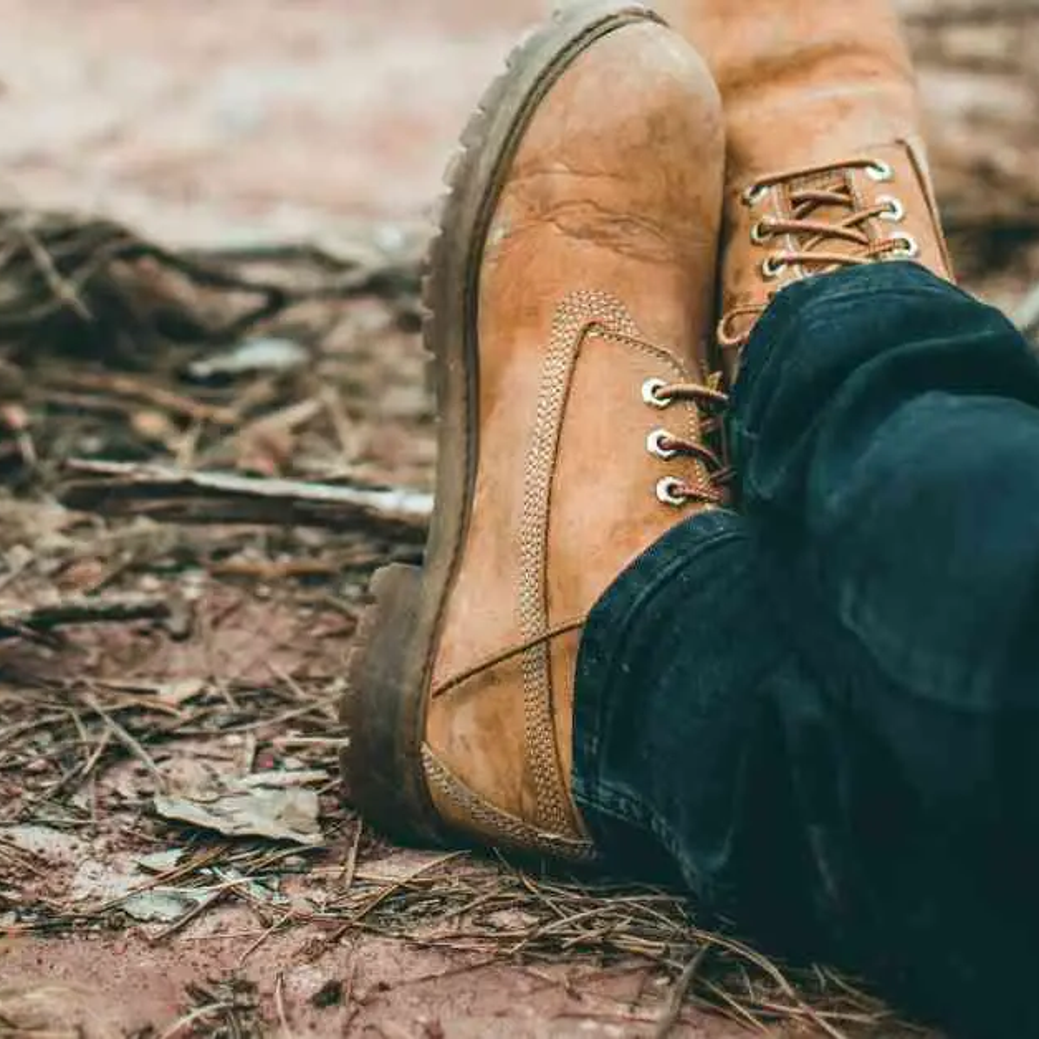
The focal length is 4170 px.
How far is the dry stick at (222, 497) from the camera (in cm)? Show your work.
Edge pixels: (63, 483), (430, 515)
True size ≈ 12.2 cm
Apparent size = √((430 - 63)² + (515 - 483)²) = 368 px
Depth = focal length · true size / apparent size = 4170 · 12.2 / 368 = 138.2 cm
